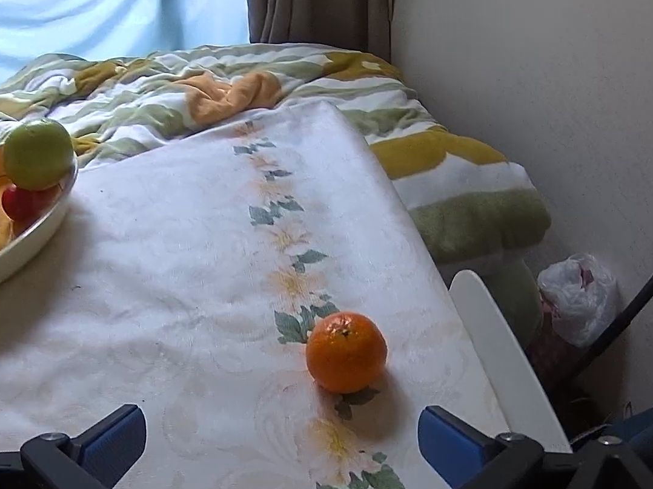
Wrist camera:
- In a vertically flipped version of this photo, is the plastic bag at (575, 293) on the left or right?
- Right
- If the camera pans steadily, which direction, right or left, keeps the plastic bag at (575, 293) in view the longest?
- Right
